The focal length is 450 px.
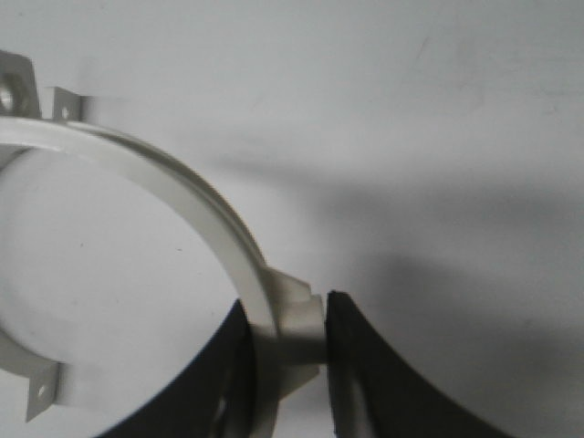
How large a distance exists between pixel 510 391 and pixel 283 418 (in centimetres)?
10.1

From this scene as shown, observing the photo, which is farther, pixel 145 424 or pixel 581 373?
pixel 581 373

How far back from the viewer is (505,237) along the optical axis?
197 millimetres

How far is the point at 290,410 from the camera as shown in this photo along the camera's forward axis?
20.7 centimetres

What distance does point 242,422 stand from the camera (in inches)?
2.52

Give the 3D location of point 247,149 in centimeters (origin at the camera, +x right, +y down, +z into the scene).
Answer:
(-2.0, -2.8, 21.2)

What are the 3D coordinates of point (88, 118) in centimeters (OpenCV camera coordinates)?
(-9.9, -4.4, 22.3)

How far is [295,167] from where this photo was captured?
0.209m

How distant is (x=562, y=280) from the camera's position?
7.65 inches

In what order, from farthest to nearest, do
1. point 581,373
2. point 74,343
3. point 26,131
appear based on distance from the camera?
point 74,343, point 581,373, point 26,131

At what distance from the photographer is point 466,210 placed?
199 mm

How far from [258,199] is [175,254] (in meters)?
0.049

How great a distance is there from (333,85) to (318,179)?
0.144ft

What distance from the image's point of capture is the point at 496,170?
0.198 metres

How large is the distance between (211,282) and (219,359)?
0.135 m

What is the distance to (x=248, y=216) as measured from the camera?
21.2cm

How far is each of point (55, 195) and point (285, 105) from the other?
123mm

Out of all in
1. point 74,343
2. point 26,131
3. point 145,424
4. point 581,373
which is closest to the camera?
point 145,424

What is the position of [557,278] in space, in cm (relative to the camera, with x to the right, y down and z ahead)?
(11.5, 3.0, 19.5)

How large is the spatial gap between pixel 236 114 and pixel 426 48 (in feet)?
0.299

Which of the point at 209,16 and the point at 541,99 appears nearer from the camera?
the point at 541,99

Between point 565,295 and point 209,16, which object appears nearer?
point 565,295

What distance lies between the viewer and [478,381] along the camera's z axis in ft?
0.650
